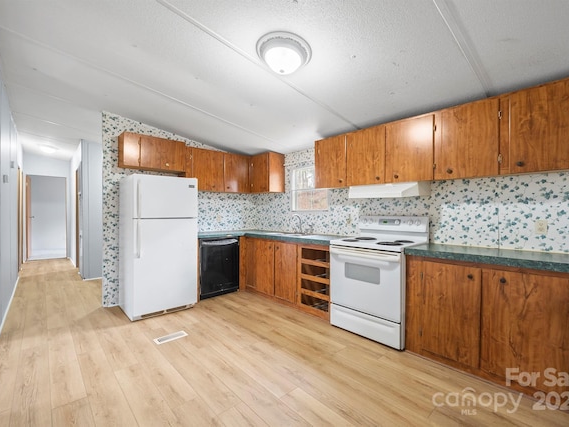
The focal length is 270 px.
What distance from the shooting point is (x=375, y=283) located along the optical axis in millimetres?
2569

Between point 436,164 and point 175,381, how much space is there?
2.83 metres

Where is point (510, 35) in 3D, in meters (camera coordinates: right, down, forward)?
(1.41, -1.11, 1.66)

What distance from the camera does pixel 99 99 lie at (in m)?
3.29

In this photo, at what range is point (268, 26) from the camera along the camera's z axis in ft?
6.06

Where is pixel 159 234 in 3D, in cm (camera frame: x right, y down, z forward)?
(-149, 25, 326)

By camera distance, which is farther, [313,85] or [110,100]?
[110,100]

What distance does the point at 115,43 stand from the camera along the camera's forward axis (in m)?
2.24

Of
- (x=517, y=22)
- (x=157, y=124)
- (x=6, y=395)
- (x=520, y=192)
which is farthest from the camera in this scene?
(x=157, y=124)

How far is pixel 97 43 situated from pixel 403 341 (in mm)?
3677

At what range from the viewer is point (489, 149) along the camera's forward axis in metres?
2.18

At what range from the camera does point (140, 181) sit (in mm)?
3097

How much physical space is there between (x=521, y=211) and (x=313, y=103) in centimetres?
211

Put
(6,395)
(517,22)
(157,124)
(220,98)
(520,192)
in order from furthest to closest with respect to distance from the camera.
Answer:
1. (157,124)
2. (220,98)
3. (520,192)
4. (6,395)
5. (517,22)

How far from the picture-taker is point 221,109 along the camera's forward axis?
3.21 metres

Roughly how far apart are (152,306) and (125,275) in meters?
0.54

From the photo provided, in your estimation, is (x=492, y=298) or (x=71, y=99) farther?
(x=71, y=99)

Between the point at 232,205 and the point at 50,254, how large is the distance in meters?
6.38

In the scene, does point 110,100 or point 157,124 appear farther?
point 157,124

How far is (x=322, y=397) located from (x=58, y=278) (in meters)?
5.58

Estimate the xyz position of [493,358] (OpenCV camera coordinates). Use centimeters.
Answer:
(152, 105, 194)

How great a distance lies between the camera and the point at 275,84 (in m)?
2.55

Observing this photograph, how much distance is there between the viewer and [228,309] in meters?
3.50
